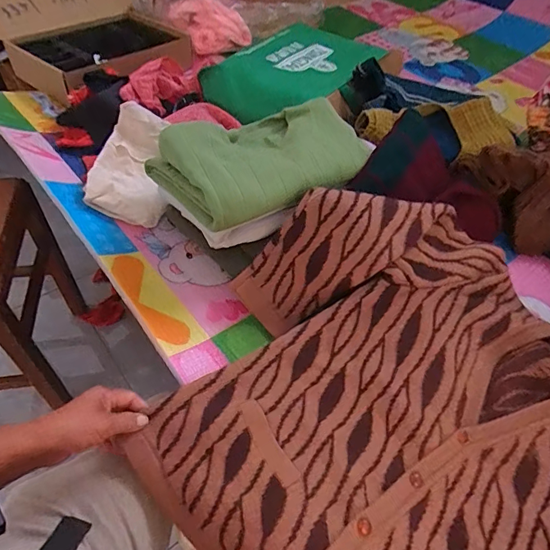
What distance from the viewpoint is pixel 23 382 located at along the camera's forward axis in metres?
0.95

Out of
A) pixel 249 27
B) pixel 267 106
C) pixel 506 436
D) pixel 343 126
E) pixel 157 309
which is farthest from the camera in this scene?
pixel 249 27

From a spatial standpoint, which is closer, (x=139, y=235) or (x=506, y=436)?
(x=506, y=436)

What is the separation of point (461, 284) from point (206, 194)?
0.38 metres

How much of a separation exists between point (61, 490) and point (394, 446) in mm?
404

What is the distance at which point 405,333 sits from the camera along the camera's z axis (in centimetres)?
59.8

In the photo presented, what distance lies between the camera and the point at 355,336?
0.60 meters

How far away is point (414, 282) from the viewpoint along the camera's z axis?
60.6 cm

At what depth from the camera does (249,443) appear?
0.52 metres

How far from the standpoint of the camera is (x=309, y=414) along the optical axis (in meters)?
0.55

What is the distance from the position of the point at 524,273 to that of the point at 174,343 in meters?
0.60

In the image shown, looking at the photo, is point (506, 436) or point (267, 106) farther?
point (267, 106)

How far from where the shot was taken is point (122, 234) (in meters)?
0.72

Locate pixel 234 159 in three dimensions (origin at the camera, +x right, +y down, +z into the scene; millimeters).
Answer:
(-59, -168, 635)

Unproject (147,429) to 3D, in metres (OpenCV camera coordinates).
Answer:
(-0.155, 0.187, 0.525)

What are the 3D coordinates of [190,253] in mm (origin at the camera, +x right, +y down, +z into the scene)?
(-144, -37, 738)

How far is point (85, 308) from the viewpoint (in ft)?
4.25

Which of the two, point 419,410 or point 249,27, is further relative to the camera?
point 249,27

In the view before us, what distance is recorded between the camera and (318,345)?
58.9cm

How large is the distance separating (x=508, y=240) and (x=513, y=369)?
0.28 metres

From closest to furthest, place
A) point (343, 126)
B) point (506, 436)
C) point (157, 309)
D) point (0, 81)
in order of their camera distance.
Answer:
point (506, 436) < point (157, 309) < point (343, 126) < point (0, 81)

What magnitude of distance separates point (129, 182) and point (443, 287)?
22.38 inches

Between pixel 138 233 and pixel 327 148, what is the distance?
34.8 centimetres
